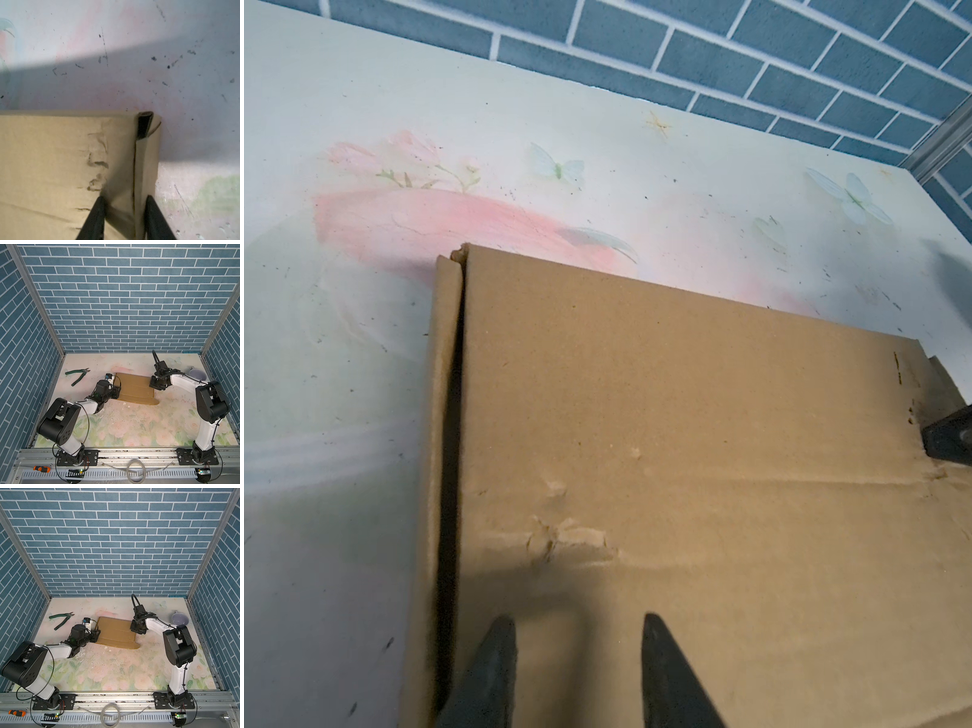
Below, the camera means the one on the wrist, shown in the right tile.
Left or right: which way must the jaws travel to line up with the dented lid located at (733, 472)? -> I'm going with right.
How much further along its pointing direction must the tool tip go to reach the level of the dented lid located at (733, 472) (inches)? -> That'd be 2.7 inches.
